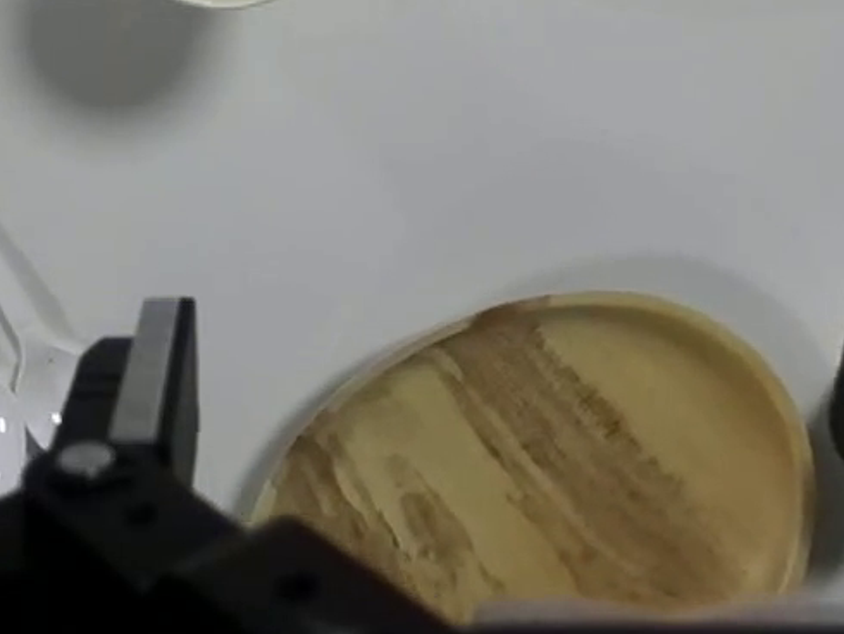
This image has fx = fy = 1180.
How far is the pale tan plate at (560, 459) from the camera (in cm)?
52.1
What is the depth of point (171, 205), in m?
0.476
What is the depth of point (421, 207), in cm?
48.6
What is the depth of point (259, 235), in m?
0.484
